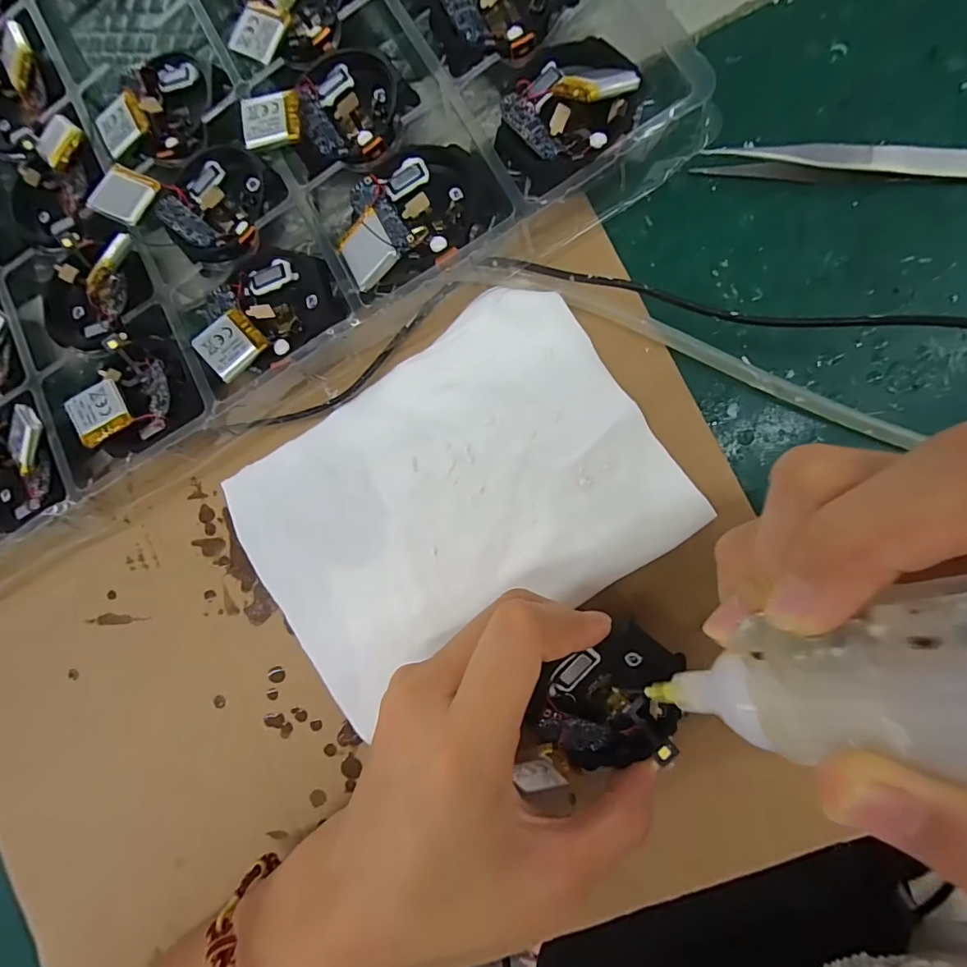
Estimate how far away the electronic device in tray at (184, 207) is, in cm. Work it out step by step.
Opposite edges: (90, 198), (285, 198)
True span ≈ 8.3 cm
Span in pixels = 285 − 90 = 195 px
Focal length ≈ 460 px
Distance = focal length × true span ÷ span in pixels = 460 × 8.3 ÷ 195 = 19.6 cm
